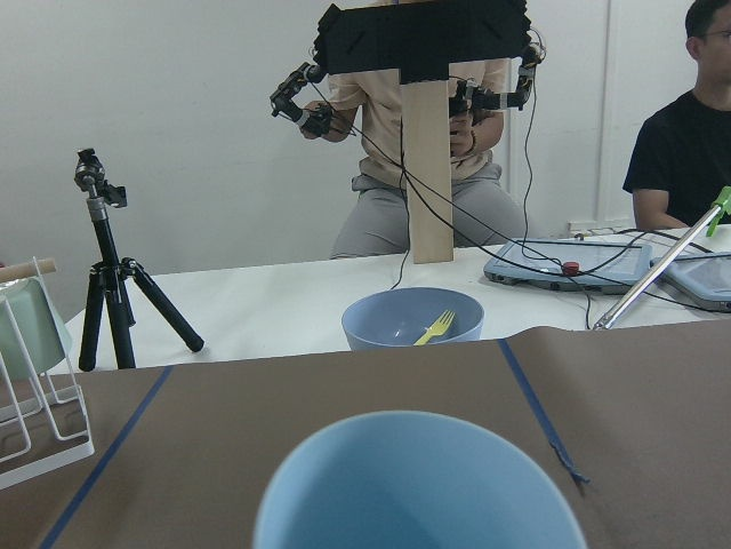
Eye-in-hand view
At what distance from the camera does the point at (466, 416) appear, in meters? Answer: ~0.492 m.
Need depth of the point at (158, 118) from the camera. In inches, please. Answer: ~89.7 in.
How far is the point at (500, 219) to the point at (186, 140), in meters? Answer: ~1.509 m.
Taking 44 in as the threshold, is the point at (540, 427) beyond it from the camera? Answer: No.
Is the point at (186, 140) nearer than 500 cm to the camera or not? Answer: Yes.
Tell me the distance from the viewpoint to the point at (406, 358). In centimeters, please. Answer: ~60.6 cm.
